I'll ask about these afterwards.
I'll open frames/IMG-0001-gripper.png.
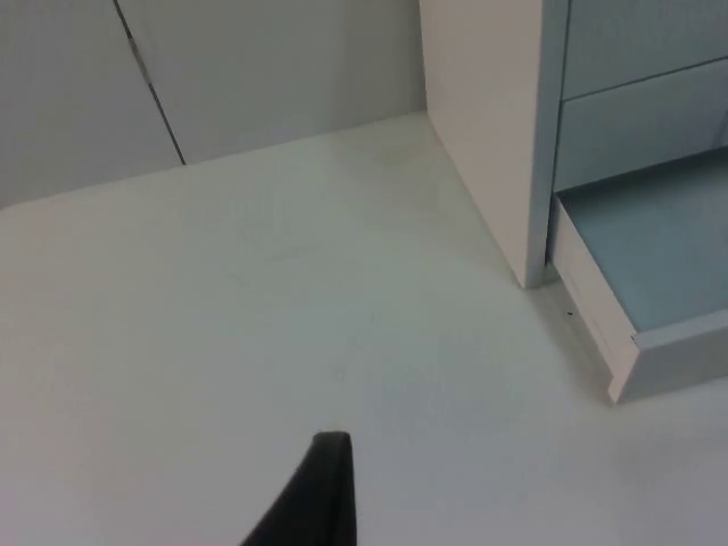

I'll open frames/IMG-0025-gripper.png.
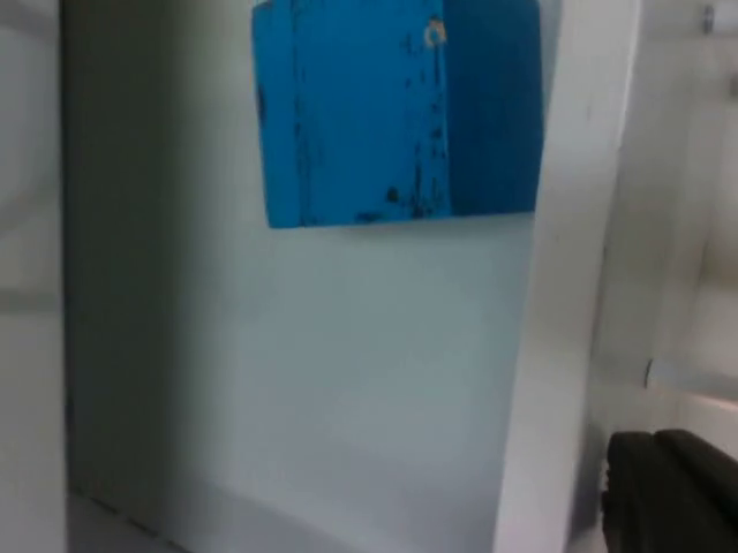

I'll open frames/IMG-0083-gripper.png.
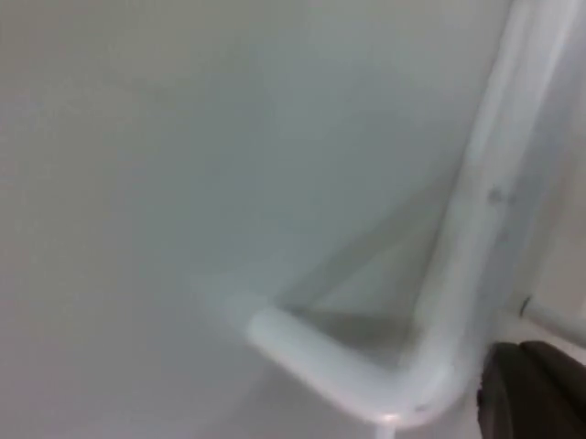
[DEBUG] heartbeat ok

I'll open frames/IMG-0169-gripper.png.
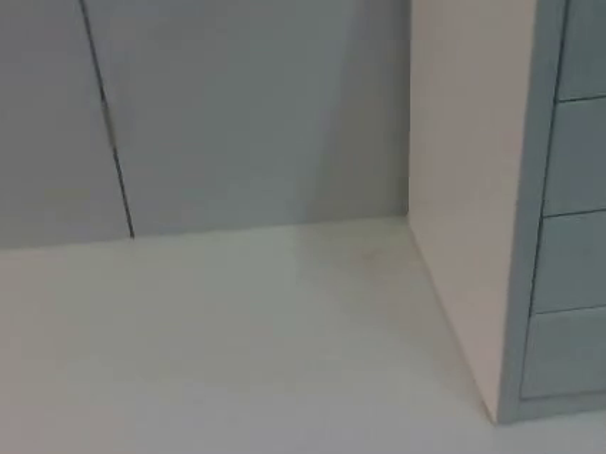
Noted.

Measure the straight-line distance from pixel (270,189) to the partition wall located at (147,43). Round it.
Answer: Roughly 7 in
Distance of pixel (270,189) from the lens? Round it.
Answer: Roughly 32 in
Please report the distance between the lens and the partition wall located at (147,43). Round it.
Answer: Roughly 28 in
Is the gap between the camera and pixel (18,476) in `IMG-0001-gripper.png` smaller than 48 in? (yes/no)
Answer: Yes
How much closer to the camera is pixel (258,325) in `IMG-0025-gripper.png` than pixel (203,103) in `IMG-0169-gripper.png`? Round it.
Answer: 20 in
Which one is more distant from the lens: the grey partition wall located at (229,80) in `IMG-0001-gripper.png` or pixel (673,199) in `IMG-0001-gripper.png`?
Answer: The grey partition wall located at (229,80) in `IMG-0001-gripper.png`
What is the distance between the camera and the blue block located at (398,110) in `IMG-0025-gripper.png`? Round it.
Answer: Roughly 6 in
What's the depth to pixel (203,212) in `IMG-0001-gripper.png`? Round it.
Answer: Roughly 27 in
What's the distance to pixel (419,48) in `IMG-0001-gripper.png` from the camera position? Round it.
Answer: Roughly 27 in
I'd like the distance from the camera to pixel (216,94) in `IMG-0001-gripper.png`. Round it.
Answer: Roughly 27 in
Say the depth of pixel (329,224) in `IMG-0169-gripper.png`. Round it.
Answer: Roughly 33 in
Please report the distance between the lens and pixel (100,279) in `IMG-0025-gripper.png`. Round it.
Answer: Roughly 12 in
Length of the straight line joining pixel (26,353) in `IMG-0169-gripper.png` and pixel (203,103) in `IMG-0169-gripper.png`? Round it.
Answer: Roughly 10 in
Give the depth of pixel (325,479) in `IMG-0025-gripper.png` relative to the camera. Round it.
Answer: Roughly 9 in
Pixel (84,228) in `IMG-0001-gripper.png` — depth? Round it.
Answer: Roughly 27 in
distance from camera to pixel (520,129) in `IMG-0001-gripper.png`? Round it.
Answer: Roughly 18 in
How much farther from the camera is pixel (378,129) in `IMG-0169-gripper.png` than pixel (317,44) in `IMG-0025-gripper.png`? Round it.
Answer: 24 in
